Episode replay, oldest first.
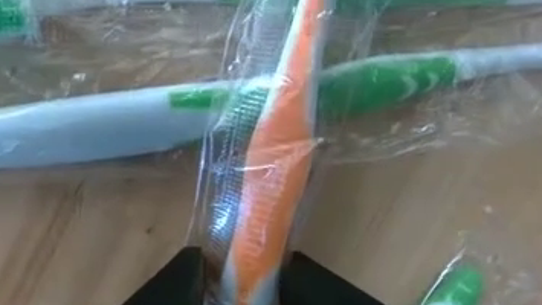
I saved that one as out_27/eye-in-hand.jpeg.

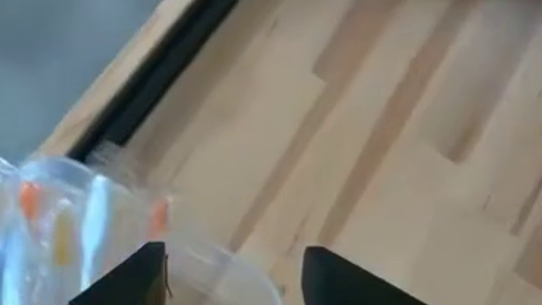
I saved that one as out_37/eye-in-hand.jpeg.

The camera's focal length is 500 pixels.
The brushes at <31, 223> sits 19.2 cm from the camera.
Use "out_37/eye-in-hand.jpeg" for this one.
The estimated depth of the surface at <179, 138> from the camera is 31.4 cm.
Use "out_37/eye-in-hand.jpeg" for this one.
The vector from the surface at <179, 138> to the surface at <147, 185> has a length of 3.8 cm.
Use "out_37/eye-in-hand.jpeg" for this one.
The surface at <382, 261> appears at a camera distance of 30.1 cm.
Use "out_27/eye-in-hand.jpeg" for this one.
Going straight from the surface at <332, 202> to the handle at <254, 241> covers 2.3 cm.
